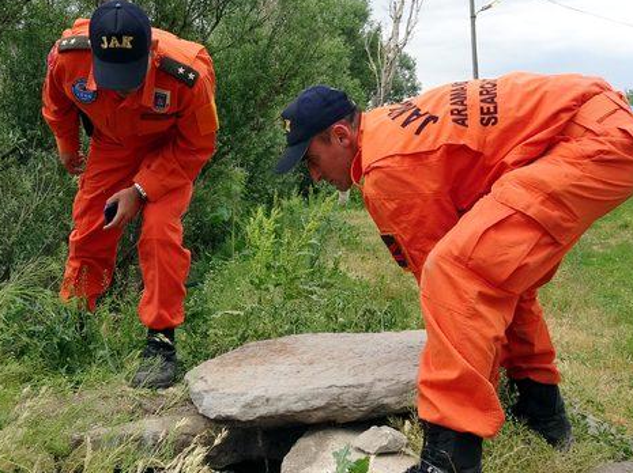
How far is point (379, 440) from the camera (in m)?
2.96
